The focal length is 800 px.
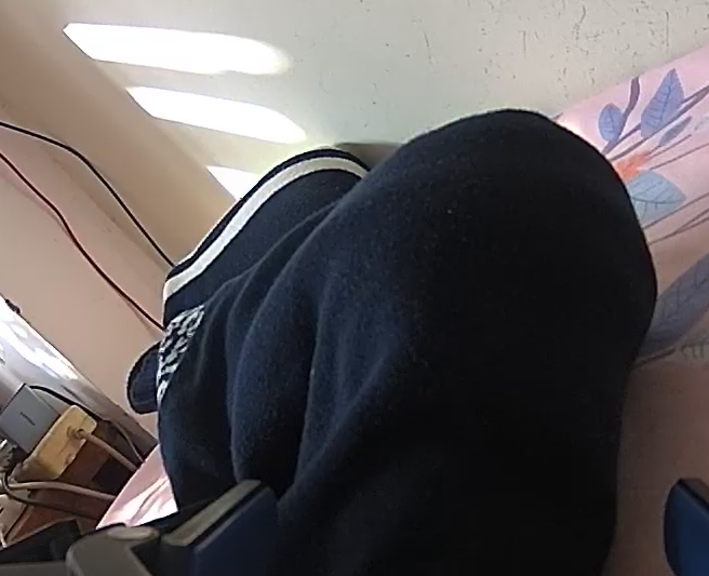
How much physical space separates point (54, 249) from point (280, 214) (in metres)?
0.371

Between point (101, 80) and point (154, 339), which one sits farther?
point (154, 339)

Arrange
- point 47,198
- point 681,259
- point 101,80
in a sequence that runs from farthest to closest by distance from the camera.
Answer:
point 47,198, point 101,80, point 681,259

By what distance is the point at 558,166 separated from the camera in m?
0.194

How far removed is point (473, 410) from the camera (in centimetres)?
16.7

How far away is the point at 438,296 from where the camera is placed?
179 millimetres

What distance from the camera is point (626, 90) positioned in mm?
414

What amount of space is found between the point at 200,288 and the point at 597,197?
1.423 feet

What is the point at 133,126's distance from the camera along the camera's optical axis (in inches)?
28.28

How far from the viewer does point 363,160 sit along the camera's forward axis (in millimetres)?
598

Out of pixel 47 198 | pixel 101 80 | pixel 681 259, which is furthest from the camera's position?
pixel 47 198

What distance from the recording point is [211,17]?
0.566 m

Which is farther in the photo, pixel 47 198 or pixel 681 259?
pixel 47 198

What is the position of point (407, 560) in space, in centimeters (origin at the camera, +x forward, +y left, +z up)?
(15.3, -1.0, -5.4)

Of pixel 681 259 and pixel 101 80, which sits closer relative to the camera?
pixel 681 259

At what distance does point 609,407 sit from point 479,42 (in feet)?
1.122

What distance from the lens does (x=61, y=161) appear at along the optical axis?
0.815m

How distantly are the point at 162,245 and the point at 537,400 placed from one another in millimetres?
718

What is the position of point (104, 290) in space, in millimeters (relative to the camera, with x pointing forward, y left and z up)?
(828, 269, -2)

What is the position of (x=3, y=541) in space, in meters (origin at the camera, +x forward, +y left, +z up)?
(0.746, 0.372, -0.258)

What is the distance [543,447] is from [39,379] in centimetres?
82.8

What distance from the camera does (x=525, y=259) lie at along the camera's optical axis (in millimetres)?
182

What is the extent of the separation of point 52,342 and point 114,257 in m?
0.115
